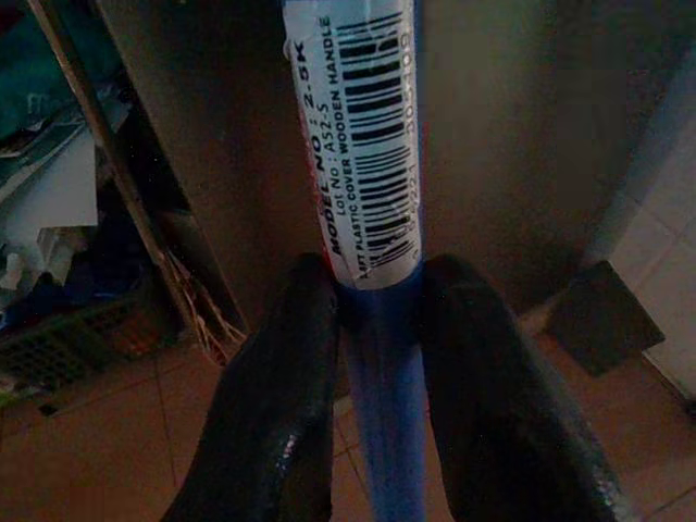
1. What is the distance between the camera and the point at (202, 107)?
31.5 cm from the camera.
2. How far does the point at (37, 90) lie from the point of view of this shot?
It's 55.6 cm away.
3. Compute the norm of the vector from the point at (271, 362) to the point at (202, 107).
Straight line: 29.5 cm.
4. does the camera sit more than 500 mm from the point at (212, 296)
Yes
